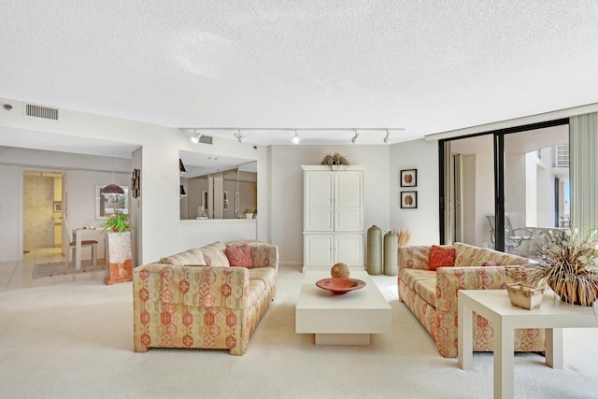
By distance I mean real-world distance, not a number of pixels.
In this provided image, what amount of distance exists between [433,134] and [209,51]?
174 inches

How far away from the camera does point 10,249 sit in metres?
7.00

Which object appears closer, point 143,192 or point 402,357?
point 402,357

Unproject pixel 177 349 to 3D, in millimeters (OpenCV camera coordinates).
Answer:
(-1067, 1308, 2787)

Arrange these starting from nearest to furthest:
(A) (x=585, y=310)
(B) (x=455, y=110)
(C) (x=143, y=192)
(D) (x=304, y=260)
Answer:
(A) (x=585, y=310)
(B) (x=455, y=110)
(C) (x=143, y=192)
(D) (x=304, y=260)

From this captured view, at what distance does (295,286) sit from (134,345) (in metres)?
2.51

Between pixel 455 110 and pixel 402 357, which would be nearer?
pixel 402 357

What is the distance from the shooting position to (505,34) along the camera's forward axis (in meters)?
2.33

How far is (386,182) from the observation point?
6582mm

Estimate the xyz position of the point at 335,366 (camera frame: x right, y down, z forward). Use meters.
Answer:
(0.29, 1.30, 2.47)

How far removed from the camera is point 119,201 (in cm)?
816

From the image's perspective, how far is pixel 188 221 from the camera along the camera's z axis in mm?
5723

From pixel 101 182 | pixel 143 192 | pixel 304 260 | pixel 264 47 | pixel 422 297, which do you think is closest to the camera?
pixel 264 47

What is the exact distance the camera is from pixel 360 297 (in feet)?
9.87

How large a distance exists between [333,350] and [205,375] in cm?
105

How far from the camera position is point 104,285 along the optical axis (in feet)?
16.3

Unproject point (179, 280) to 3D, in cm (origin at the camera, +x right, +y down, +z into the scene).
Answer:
(-98, 67, 262)

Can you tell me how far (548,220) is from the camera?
15.2 feet

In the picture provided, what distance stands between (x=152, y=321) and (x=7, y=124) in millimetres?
3288

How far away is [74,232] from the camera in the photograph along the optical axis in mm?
6562

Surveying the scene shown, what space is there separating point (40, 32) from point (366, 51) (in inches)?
97.7

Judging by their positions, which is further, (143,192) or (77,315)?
(143,192)

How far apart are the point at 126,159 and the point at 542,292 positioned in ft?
28.6
